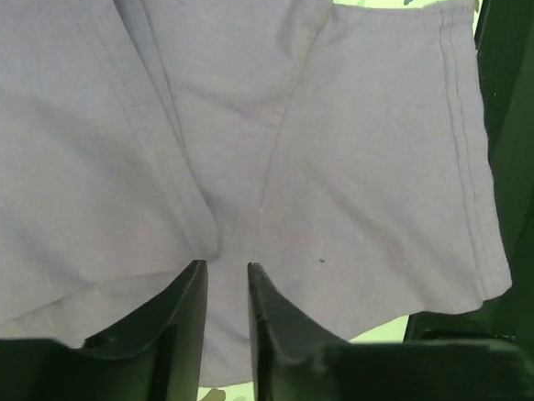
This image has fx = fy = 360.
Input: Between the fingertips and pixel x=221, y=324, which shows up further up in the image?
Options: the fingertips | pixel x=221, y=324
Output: the fingertips
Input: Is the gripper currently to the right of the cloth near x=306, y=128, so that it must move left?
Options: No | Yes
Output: No
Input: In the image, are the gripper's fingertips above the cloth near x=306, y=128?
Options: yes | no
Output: no
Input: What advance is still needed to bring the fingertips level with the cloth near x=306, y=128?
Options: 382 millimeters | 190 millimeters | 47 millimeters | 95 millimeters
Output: 95 millimeters
